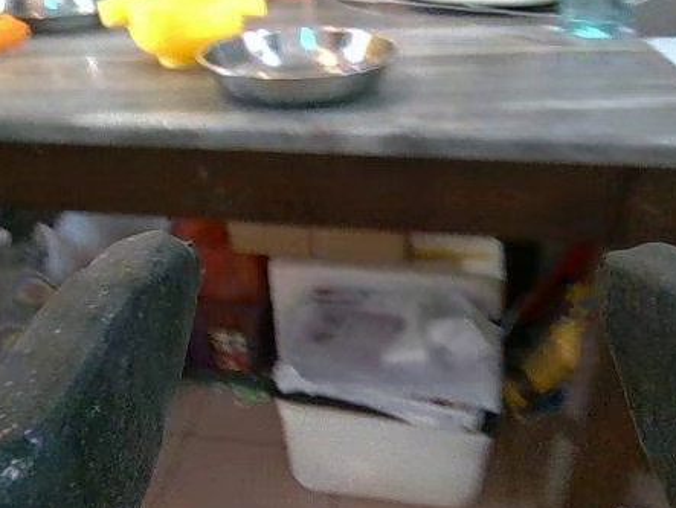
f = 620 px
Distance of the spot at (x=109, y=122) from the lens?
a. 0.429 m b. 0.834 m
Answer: a. 0.429 m
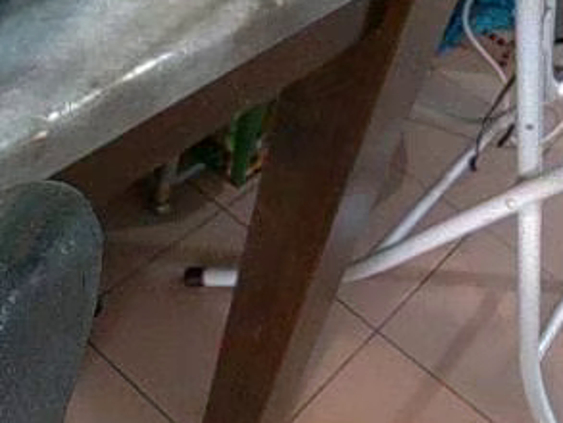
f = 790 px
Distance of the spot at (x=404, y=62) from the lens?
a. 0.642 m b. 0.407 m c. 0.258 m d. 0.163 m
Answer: b. 0.407 m
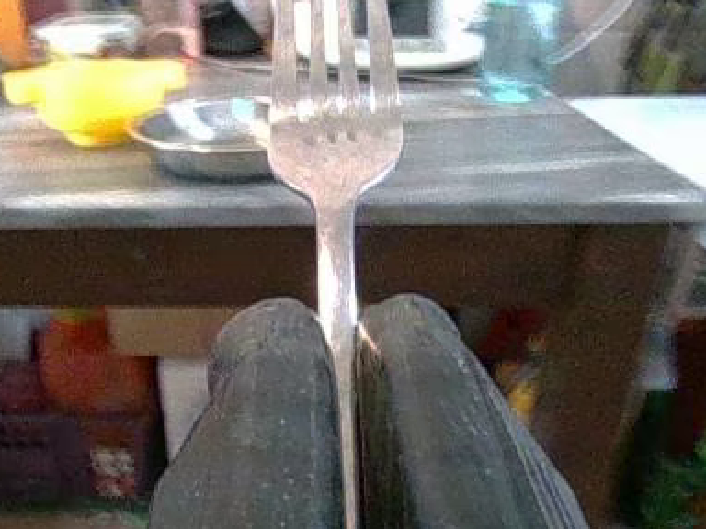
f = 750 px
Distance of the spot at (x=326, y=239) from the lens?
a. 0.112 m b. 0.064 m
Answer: a. 0.112 m
